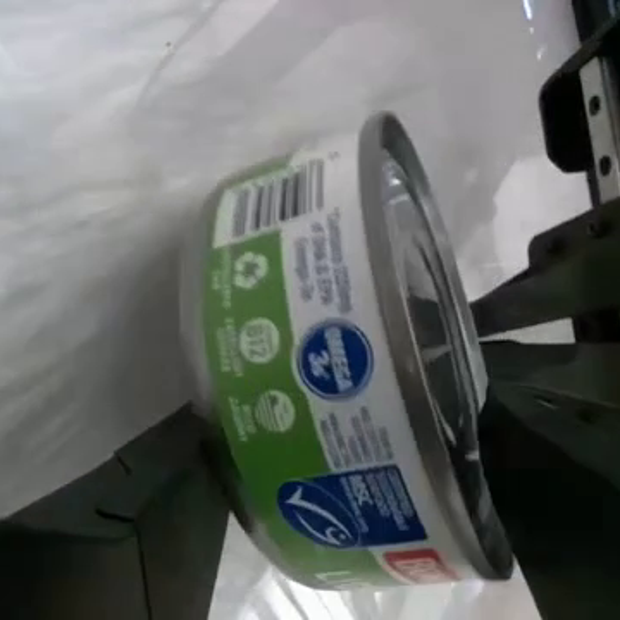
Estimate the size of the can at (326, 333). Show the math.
Actual size ≈ 7.3 cm
Edges: (279, 157), (395, 584)
Size in the image = √((395 - 279)² + (584 - 157)²) = 442 px
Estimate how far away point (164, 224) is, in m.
0.12
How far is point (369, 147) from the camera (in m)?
0.09
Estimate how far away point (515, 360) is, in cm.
15.6
